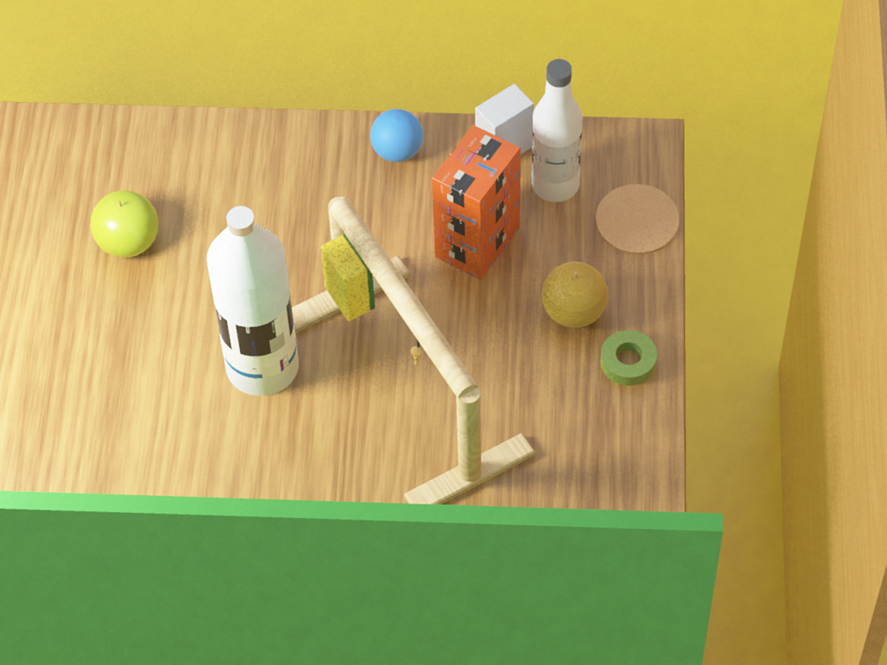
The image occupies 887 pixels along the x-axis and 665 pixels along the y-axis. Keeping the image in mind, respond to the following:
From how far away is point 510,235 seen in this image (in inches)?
124.73

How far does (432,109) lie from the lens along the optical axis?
4.06 m

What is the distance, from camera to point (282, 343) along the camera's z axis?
2.99m

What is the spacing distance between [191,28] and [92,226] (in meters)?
1.08

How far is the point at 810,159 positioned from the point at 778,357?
36.9cm

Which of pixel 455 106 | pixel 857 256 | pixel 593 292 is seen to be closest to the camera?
pixel 857 256

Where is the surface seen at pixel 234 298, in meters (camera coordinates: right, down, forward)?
(-0.235, -0.038, 2.889)

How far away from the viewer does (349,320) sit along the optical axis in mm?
3036

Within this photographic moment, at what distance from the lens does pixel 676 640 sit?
271.6 centimetres

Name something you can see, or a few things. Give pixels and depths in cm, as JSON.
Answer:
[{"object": "box", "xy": [477, 202], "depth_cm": 300.9}, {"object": "bottle", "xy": [253, 305], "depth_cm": 289.9}]

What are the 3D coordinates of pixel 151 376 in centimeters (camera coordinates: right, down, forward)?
(-35.2, 5.3, 308.4)

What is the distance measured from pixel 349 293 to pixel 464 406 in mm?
237

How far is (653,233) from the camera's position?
3176 mm

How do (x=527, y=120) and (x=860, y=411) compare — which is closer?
(x=860, y=411)

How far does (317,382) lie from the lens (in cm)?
307.5

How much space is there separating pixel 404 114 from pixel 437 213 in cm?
18.5

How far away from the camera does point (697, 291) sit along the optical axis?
3.87 m

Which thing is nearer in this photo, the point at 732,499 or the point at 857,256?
the point at 857,256
